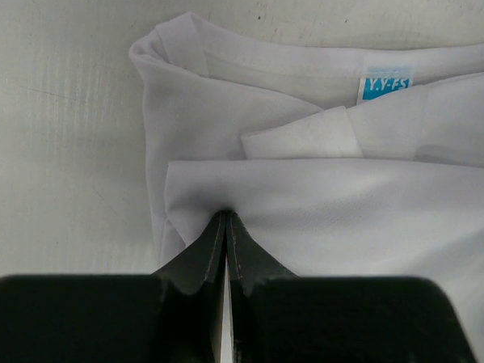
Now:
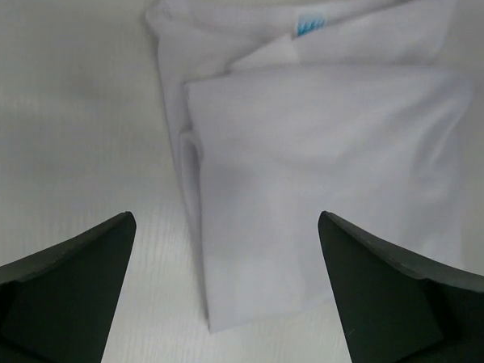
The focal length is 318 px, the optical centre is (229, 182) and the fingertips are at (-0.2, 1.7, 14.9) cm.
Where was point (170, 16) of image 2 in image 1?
[165, 54]
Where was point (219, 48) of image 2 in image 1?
[234, 110]
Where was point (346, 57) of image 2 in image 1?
[432, 147]
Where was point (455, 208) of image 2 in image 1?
out of view
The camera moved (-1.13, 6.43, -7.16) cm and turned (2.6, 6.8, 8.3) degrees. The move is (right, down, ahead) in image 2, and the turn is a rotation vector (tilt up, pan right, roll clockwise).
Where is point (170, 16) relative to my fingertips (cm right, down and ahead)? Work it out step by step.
Same point in image 1: (165, 54)
Lens distortion: small
Without the rotation = (165, 54) rotated by (-2.6, -6.8, -8.3) degrees = (109, 80)
Disparity in y = 80 - 16 = 64 px
Pixels from centre = 80 - 182 = -102 px
Depth = (focal length * move down - pixels from centre * move ahead) / disparity = (318 * 6.43 - (-102) * (-7.16)) / 64 = (2044.74 - 730.32) / 64 = 1314.42 / 64 = 20.5 cm
Right of the camera = (x - centre x) * depth / focal length = (170 - 229) * 20.5 / 318 = -3.8 cm
Down from the camera = (y - centre y) * depth / focal length = (16 - 182) * 20.5 / 318 = -10.7 cm
Offset = (right, down, depth) - fingertips = (-3.8, -10.7, 20.5) - (-0.2, 1.7, 14.9) = (-3.6, -12.4, 5.6) cm
Would closing now pinch that exact spot? no
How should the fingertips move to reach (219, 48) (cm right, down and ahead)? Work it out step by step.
Same point in image 1: (234, 110)
Lens distortion: small
Without the rotation = (234, 110) rotated by (-2.6, -6.8, -8.3) degrees = (187, 127)
Disparity in y = 127 - 48 = 79 px
Pixels from centre = 127 - 182 = -55 px
Depth = (focal length * move down - pixels from centre * move ahead) / disparity = (318 * 6.43 - (-55) * (-7.16)) / 79 = (2044.74 - 393.8) / 79 = 1650.94 / 79 = 20.9 cm
Right of the camera = (x - centre x) * depth / focal length = (219 - 229) * 20.9 / 318 = -0.7 cm
Down from the camera = (y - centre y) * depth / focal length = (48 - 182) * 20.9 / 318 = -8.8 cm
Offset = (right, down, depth) - fingertips = (-0.7, -8.8, 20.9) - (-0.2, 1.7, 14.9) = (-0.5, -10.5, 6.0) cm
Would closing now pinch that exact spot? no
